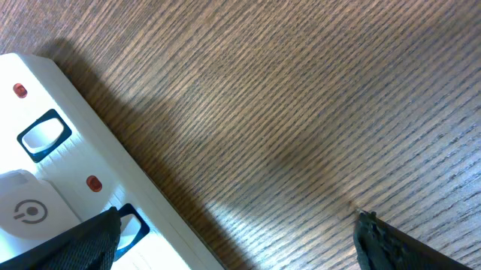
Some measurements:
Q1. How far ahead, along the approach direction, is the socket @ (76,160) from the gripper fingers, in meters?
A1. 0.017 m

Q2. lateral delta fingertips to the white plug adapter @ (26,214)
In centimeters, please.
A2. left 6.9 cm

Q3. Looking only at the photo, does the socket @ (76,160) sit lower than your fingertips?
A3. no

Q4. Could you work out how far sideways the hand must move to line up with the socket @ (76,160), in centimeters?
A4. left 6.9 cm

